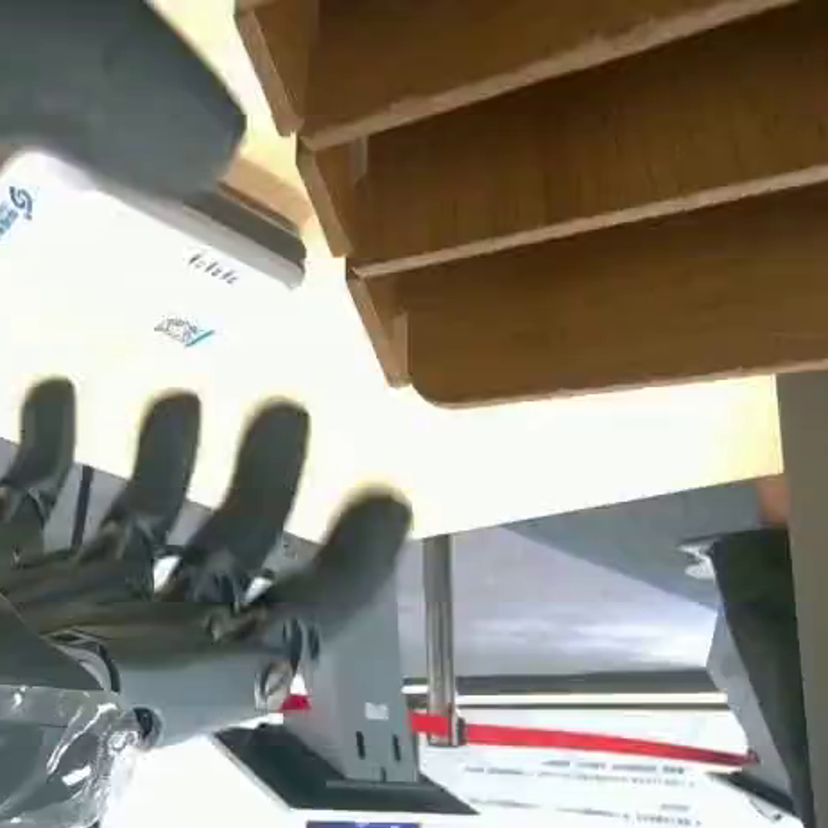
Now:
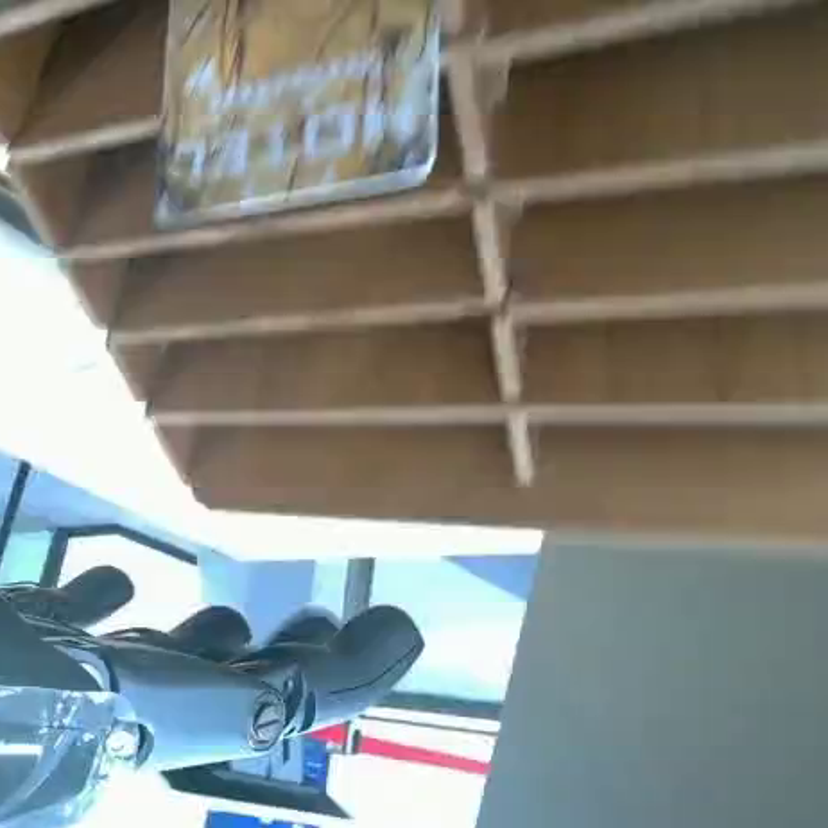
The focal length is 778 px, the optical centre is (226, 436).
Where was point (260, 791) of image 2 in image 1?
[373, 796]
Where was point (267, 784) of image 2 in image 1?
[380, 787]
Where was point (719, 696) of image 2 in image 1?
out of view
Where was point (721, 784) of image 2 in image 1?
out of view
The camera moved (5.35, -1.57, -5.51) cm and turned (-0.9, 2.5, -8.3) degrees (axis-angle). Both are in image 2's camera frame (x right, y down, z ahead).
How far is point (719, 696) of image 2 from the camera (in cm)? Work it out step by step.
Same point in image 1: out of view, so can't triangulate
Depth ≈ 27.2 cm
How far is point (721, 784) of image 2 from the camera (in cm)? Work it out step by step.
Same point in image 1: out of view, so can't triangulate
Depth ≈ 25.5 cm
